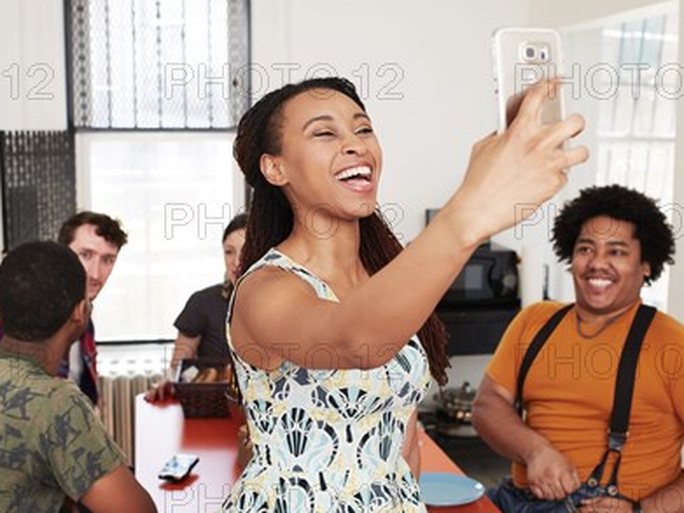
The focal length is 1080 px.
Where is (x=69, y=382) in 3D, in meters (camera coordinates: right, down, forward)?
(-0.52, 0.24, 2.03)

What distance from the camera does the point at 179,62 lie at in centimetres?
484

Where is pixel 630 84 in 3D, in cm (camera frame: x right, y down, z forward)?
(120, -71, 448)

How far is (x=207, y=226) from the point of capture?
5.03 meters

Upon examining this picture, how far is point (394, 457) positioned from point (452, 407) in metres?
3.46

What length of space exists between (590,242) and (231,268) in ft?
4.09

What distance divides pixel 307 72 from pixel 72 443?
10.5 ft

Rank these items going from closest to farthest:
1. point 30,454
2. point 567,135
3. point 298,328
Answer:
point 567,135 → point 298,328 → point 30,454

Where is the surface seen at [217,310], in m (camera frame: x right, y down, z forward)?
(-0.43, 0.19, 3.74)

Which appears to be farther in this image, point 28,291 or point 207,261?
point 207,261

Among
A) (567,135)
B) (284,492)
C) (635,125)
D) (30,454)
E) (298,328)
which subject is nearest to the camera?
(567,135)

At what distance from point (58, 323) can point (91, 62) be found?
288 cm

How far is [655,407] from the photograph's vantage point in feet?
8.33

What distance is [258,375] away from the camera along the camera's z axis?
1403 millimetres

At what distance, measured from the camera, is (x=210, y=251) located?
16.6ft

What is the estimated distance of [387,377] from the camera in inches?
55.3

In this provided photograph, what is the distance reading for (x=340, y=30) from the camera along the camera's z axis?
16.2ft

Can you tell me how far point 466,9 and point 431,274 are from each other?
426 centimetres

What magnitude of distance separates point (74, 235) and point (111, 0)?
1.83 meters

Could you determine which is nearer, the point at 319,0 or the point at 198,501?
the point at 198,501

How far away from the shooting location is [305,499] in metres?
1.41

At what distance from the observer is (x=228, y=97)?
4909 millimetres

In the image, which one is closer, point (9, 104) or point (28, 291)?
point (28, 291)
